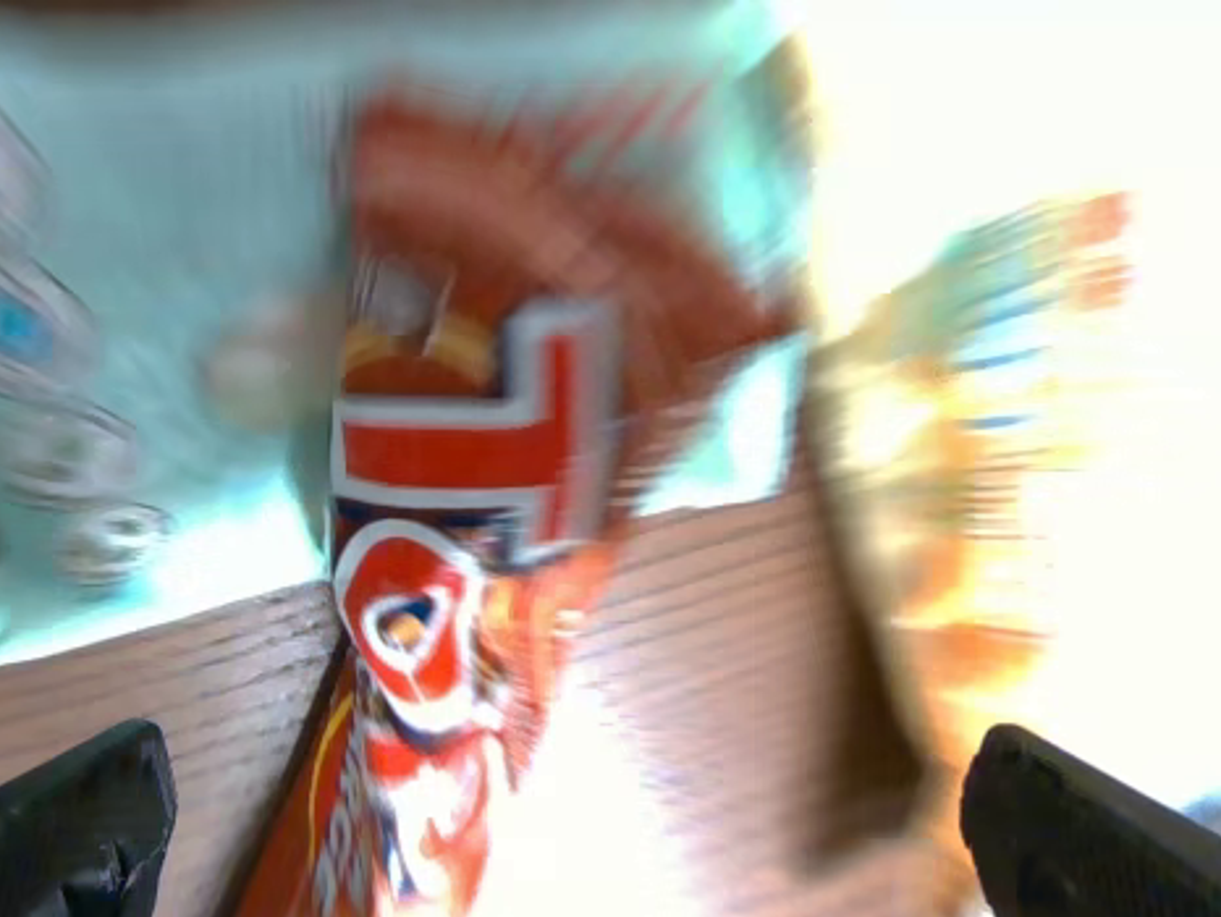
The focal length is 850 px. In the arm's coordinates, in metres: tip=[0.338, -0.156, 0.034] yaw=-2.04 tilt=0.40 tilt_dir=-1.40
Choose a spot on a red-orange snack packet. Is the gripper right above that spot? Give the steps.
Red-orange snack packet: pixel (438, 630)
Going straight down, the gripper lands at: (505, 689)
Gap right in the picture ~ -0.009 m
Gap up in the picture ~ 0.010 m
Picture right, in the arm's axes = (cos(yaw), sin(yaw)) = (cos(-2.04), sin(-2.04)) = (-0.452, -0.892)
Picture up, in the arm's axes = (-sin(yaw), cos(yaw)) = (0.892, -0.452)
Move = gap right * picture right + gap up * picture up = -0.009 * (-0.452, -0.892) + 0.010 * (0.892, -0.452) = (0.013, 0.004) m
Target = tip + move = (0.338, -0.156) + (0.013, 0.004) = (0.351, -0.152) m
Length of the move = sqrt(0.013**2 + 0.004**2) = 0.014 m
Lined up (within 0.02 m)? 0.014 < 0.02, so yes
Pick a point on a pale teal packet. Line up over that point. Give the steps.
Pale teal packet: pixel (6, 341)
Going straight down, the gripper lands at: (505, 689)
Gap right in the picture ~ -0.060 m
Gap up in the picture ~ 0.046 m
Picture right, in the arm's axes = (cos(yaw), sin(yaw)) = (cos(-2.04), sin(-2.04)) = (-0.452, -0.892)
Picture up, in the arm's axes = (-sin(yaw), cos(yaw)) = (0.892, -0.452)
Move = gap right * picture right + gap up * picture up = -0.060 * (-0.452, -0.892) + 0.046 * (0.892, -0.452) = (0.068, 0.033) m
Target = tip + move = (0.338, -0.156) + (0.068, 0.033) = (0.406, -0.123) m
Length of the move = sqrt(0.068**2 + 0.033**2) = 0.076 m
Lined up before moving (within 0.02 m)? 0.076 >= 0.02, so no
